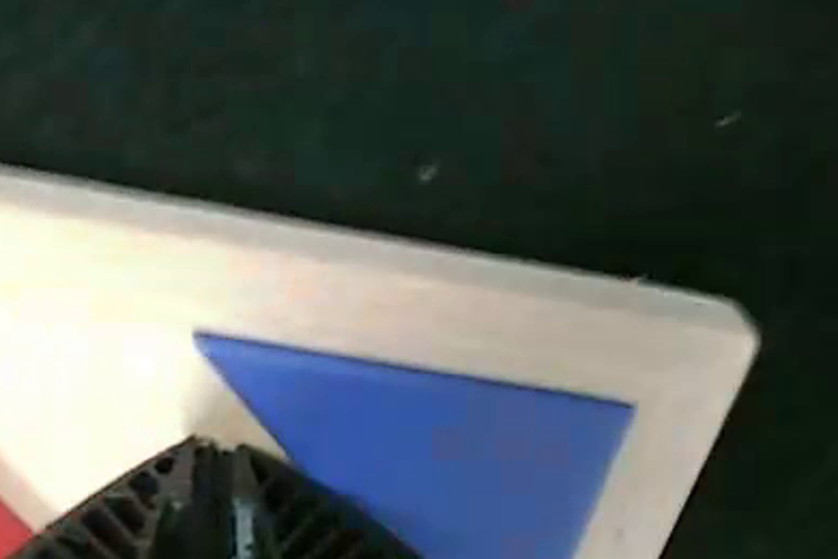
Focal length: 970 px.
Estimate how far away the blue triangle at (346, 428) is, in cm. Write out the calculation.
Real span ≈ 5.0 cm
Opposite edges: (220, 373), (582, 531)
Span in the image = √((582 - 220)² + (531 - 373)²) = 395 px
Depth = focal length · real span / span in the image = 970 · 5.0 / 395 = 12.3 cm
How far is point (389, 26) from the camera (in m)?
0.10
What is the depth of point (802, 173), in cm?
10.4
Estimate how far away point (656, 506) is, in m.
0.12
